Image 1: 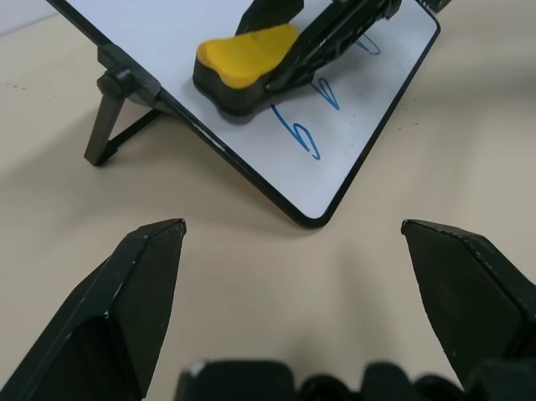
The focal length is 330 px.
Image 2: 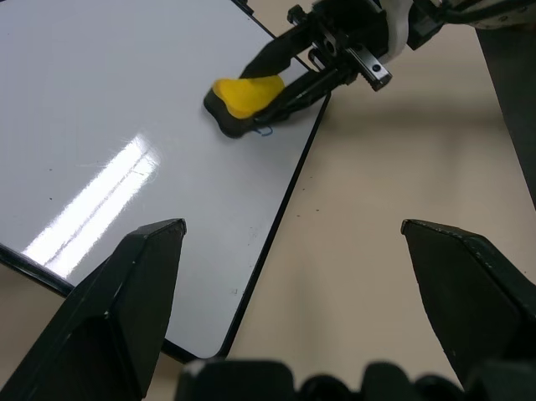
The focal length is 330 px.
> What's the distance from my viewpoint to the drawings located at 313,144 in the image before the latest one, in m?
0.190
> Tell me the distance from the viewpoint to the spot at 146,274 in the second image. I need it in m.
0.072
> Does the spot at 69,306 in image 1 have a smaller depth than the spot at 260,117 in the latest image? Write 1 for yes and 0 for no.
1
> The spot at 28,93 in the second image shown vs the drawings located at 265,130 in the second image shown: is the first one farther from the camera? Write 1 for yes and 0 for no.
0
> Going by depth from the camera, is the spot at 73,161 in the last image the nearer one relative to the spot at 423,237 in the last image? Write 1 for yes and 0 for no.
0
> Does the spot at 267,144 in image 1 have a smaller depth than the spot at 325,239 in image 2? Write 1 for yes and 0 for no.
1
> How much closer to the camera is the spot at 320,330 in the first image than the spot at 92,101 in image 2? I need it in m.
0.032
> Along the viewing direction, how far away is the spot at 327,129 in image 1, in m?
0.200
